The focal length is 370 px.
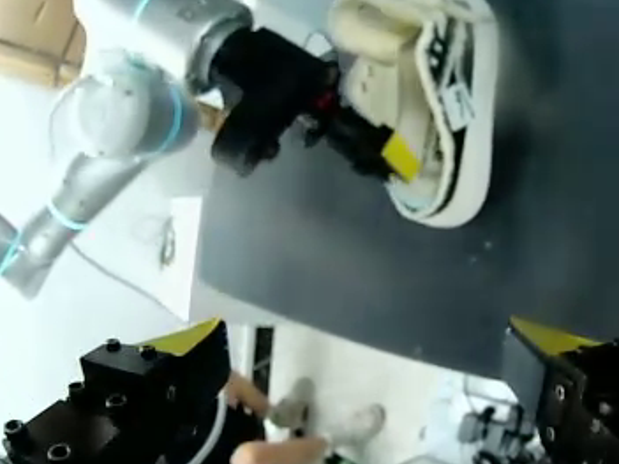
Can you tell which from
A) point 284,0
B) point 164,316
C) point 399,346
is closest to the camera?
point 399,346

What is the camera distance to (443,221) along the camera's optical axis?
0.285 meters

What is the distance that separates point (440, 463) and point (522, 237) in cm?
95.4

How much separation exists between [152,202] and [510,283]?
149.3cm

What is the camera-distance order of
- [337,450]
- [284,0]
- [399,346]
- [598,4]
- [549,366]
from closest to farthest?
[549,366]
[598,4]
[399,346]
[284,0]
[337,450]

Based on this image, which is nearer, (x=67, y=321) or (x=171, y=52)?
(x=171, y=52)

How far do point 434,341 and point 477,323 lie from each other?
0.046 metres

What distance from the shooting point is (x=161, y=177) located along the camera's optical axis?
150.6cm

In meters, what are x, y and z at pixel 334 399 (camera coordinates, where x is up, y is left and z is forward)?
(-0.716, -0.083, 1.487)

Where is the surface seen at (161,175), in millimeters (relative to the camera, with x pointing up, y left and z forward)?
(225, 639, 1505)

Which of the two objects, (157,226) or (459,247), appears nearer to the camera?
(459,247)

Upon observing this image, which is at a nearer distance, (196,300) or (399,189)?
(399,189)

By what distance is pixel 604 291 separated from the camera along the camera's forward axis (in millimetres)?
198

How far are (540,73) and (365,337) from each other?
1.008 ft

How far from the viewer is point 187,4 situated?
256 mm

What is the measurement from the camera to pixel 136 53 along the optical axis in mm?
287

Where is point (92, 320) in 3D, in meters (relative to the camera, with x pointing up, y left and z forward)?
(-0.388, 0.930, 1.372)

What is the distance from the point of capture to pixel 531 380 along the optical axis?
80 mm

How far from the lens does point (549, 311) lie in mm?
231

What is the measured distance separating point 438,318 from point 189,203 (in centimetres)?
119.3

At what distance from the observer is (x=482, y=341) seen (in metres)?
0.273

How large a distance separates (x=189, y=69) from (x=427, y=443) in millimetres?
1124

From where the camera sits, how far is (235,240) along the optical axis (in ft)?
2.184
